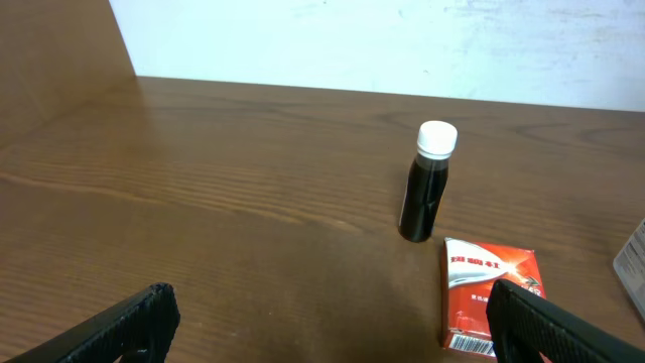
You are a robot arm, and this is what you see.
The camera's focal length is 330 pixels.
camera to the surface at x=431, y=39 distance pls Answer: Approximately 51.9 cm.
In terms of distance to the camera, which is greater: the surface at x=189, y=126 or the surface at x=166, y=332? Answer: The surface at x=189, y=126.
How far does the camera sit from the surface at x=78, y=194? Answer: Approximately 37.8 cm.
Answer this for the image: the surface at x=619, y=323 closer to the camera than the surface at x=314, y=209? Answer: Yes.
